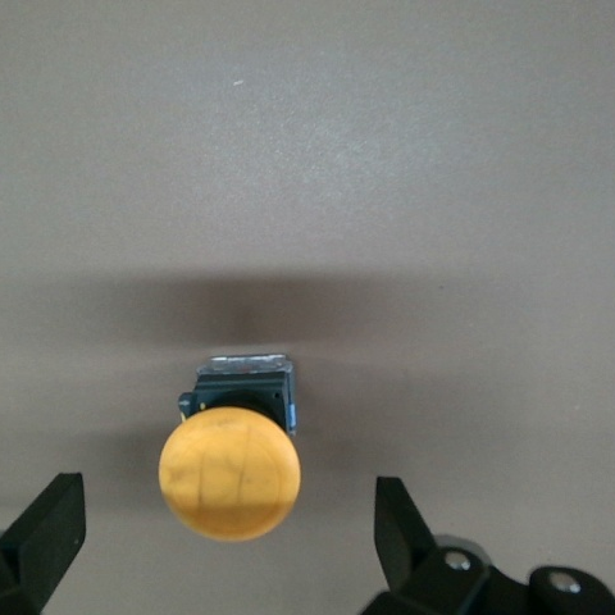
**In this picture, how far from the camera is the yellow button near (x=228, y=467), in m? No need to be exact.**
0.13 m.

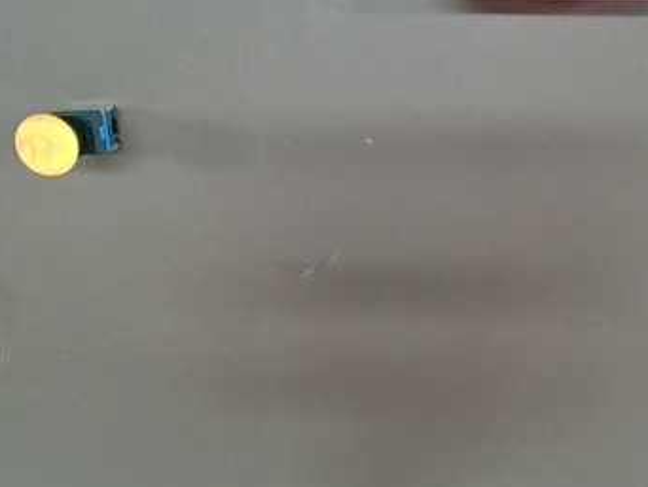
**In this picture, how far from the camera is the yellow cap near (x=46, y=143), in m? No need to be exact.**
0.46 m.

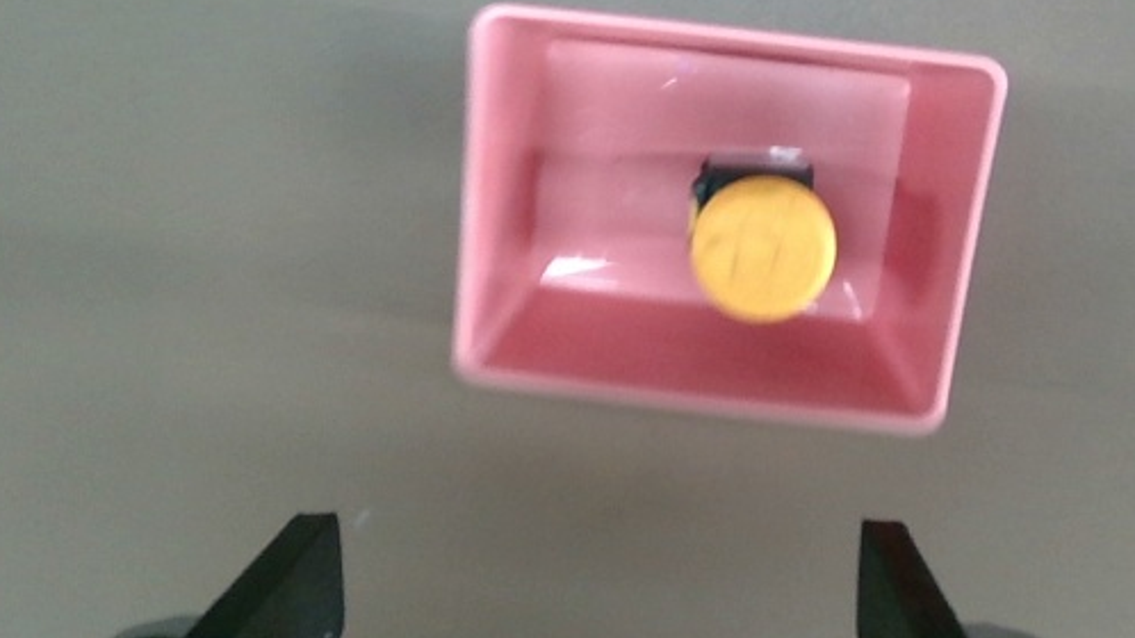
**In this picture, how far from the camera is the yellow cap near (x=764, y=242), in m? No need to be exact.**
0.24 m.

